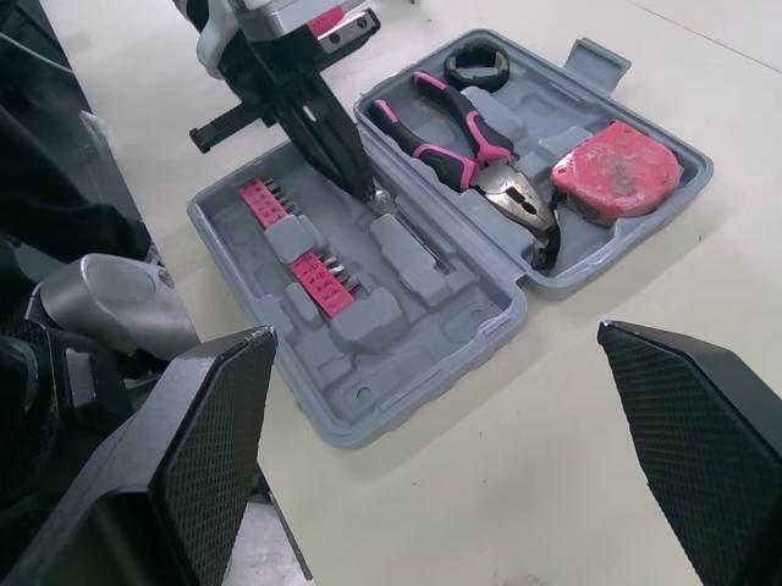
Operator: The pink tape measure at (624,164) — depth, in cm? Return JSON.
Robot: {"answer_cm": 26.2}
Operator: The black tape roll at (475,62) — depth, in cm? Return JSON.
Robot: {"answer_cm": 34.6}
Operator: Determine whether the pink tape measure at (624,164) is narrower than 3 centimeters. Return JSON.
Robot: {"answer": false}
